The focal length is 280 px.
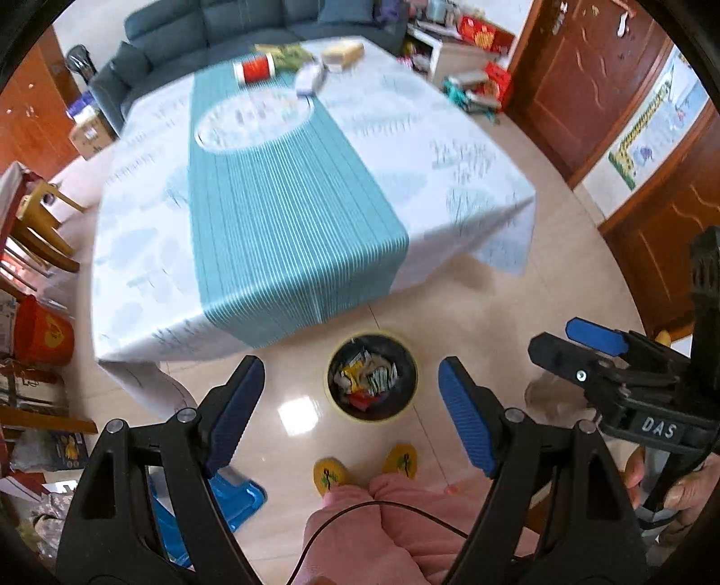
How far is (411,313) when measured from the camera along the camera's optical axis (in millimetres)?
1076

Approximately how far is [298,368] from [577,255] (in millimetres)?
1689

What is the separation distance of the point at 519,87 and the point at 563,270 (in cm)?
183.4

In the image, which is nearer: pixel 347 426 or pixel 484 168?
pixel 484 168

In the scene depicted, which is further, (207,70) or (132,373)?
(207,70)

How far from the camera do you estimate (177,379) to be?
2.913 feet

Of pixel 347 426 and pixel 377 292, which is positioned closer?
pixel 377 292

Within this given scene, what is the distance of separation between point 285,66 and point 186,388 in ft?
3.630

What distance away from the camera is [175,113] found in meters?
0.440

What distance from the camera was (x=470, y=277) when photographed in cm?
116.2

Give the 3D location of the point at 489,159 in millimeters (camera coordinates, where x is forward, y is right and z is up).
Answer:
(402, 232, 214)

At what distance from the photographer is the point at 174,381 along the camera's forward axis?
0.426m

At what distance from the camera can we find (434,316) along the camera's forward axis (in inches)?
42.49

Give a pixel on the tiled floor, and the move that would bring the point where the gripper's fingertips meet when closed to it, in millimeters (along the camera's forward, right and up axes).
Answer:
(473, 306), offset (978, 506, -63)

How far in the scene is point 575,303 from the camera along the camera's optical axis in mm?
1170

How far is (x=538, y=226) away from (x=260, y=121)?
1.565m

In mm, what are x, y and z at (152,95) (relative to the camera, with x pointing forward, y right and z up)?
(497, -589, 550)

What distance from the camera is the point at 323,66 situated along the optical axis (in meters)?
0.463

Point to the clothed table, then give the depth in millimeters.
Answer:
(269,202), 339 millimeters
